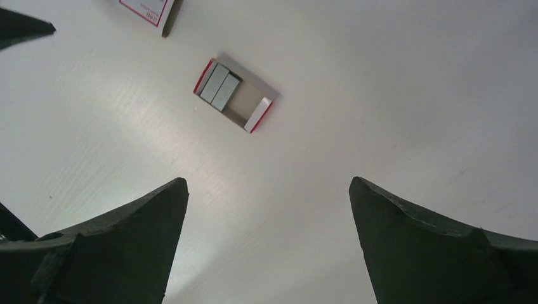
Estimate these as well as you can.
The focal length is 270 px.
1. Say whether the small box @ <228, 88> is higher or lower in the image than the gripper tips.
In the image, the small box @ <228, 88> appears higher than the gripper tips.
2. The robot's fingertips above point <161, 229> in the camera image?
Yes.
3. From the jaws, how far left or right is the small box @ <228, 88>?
I'd say 4 centimetres left.
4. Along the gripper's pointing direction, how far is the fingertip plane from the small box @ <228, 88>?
About 12 centimetres.
